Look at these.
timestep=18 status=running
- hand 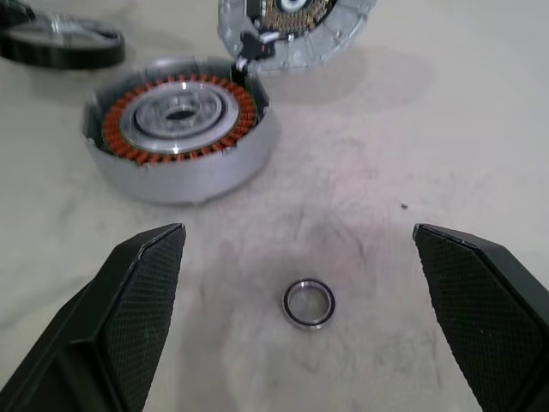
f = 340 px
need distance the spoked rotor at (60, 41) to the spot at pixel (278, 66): Around 5.8 in, point to point.
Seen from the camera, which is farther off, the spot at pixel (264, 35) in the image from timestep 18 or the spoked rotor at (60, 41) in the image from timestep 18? The spoked rotor at (60, 41) in the image from timestep 18, I'd say.
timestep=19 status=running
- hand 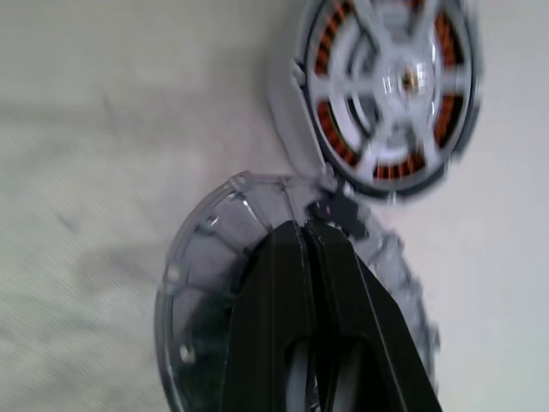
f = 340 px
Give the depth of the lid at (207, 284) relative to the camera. Its depth is about 3.7 in.
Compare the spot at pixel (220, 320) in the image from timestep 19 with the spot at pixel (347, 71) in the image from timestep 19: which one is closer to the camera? The spot at pixel (220, 320) in the image from timestep 19, by the look of it.
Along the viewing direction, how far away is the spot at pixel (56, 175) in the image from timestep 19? 4.1 in or so.
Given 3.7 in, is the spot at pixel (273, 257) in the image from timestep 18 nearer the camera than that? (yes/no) no
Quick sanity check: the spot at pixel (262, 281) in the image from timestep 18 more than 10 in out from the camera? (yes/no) no
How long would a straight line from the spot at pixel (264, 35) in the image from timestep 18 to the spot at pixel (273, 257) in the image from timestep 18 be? Straight line: 4.7 in.
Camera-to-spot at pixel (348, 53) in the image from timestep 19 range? 4.6 in or so.
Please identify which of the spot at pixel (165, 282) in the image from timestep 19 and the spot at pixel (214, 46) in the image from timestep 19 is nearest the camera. It's the spot at pixel (165, 282) in the image from timestep 19.
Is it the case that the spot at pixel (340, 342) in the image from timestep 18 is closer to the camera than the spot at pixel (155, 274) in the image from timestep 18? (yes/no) no
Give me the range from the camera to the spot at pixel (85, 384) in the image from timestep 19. 4.3 in, roughly.
